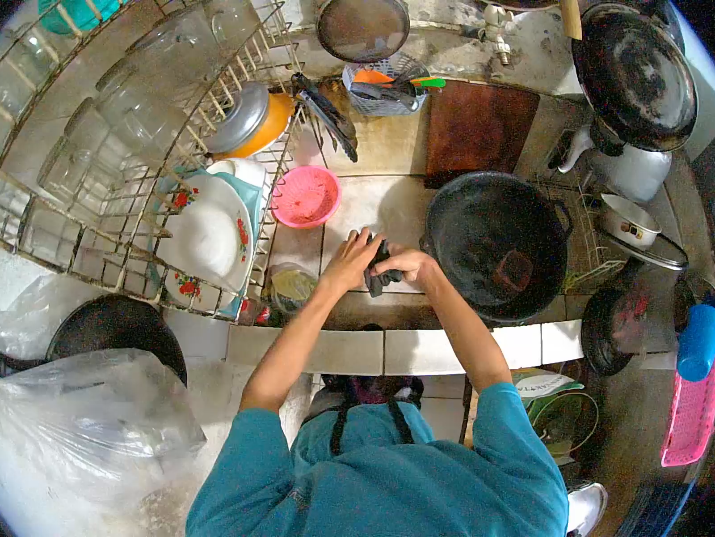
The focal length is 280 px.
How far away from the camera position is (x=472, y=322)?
0.41 m

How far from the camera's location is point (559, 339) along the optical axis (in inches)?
21.17

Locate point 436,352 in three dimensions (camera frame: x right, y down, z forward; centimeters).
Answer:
(17.8, 18.7, 57.7)

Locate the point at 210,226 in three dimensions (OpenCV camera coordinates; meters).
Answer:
(-0.228, -0.067, 0.380)

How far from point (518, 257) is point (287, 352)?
2.071 feet

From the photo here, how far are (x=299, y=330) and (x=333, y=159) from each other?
2.004 feet

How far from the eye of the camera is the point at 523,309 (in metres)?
0.65

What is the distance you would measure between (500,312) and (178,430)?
2.448 ft

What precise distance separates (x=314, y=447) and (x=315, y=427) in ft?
0.30

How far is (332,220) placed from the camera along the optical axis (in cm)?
84.6

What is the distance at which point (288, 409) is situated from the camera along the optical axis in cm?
114.7

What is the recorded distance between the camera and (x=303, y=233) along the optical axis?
2.783 ft

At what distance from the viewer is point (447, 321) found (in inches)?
17.56

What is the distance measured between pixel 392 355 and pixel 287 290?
0.34 meters

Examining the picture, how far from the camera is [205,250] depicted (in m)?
0.39

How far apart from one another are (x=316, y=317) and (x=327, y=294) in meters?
0.04

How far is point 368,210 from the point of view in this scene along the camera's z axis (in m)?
0.85

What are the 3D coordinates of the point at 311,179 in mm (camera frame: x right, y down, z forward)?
(-148, -288, 845)
